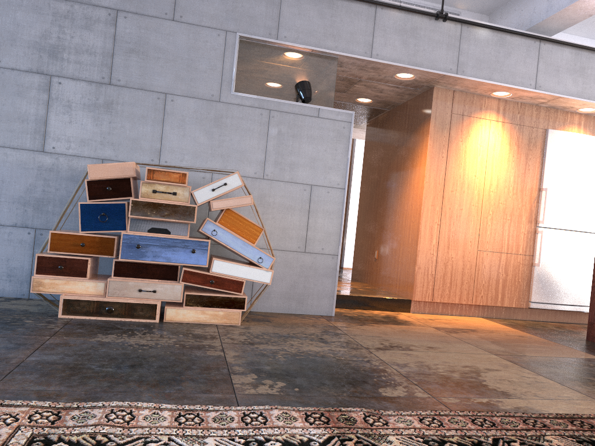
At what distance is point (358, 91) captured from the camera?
6.63 meters

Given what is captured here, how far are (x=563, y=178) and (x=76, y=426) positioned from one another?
624cm

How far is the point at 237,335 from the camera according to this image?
395 cm

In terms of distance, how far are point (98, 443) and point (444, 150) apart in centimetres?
519

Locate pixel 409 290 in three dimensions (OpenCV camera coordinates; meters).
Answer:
(1.09, 0.68, 6.22)

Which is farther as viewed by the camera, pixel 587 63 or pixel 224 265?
pixel 587 63

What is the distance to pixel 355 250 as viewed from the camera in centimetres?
831

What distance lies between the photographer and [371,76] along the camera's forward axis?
5.96m

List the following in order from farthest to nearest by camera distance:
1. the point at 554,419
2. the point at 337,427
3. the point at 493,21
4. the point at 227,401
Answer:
1. the point at 493,21
2. the point at 554,419
3. the point at 227,401
4. the point at 337,427

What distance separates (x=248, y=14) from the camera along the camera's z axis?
5.07 metres

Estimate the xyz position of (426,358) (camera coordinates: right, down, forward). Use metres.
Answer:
(0.80, 0.92, 3.84)

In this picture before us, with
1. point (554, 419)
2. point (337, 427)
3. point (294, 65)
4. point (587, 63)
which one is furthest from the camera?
point (587, 63)

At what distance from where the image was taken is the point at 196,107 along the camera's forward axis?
497cm

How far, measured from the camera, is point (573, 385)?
11.3 ft

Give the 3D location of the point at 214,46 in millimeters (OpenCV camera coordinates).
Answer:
(-1024, -1827, 4997)

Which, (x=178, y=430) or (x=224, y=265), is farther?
(x=224, y=265)

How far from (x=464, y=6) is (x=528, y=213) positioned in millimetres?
2811

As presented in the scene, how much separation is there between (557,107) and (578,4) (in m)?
1.42

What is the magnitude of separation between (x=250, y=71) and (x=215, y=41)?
0.44 m

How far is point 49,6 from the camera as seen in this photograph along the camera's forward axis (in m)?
4.63

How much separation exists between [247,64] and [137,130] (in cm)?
128

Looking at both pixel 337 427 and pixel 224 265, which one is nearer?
pixel 337 427

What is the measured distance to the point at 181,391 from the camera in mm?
2559
